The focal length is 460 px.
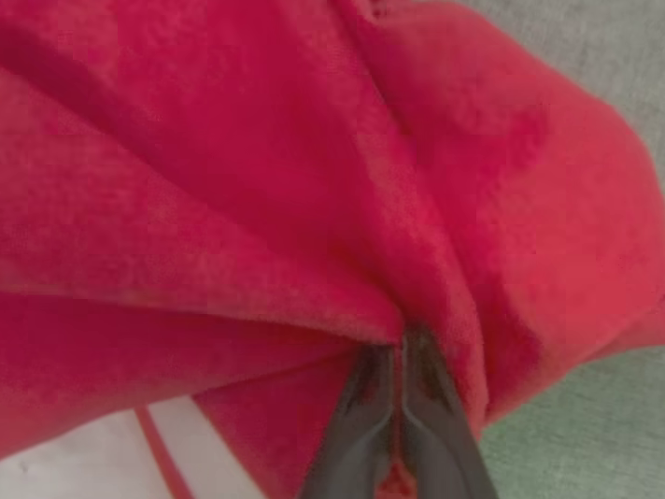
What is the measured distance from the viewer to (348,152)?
0.100 metres

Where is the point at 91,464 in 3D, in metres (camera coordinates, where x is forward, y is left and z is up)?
(0.116, 0.058, -0.052)

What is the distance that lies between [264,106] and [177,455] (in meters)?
0.087

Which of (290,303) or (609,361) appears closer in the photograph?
(290,303)

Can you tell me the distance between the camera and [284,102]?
10.7 cm

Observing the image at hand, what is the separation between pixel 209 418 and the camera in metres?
0.113

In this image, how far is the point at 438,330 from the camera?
0.095m

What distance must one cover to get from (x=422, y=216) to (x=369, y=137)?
0.066ft

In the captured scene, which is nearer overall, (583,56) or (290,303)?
(290,303)

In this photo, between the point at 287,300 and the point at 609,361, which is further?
the point at 609,361

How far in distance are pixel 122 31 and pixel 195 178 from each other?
0.036m

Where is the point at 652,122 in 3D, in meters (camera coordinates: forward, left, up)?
(0.121, -0.091, 0.036)

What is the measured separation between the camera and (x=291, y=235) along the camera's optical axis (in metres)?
0.108

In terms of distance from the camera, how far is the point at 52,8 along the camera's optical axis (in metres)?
0.110

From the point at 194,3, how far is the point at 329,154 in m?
0.045

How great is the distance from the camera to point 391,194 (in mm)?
97

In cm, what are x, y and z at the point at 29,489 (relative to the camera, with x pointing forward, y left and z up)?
(11.2, 7.0, -5.6)

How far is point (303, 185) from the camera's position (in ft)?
0.359

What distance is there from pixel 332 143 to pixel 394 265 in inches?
1.20

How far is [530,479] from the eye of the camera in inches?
4.64
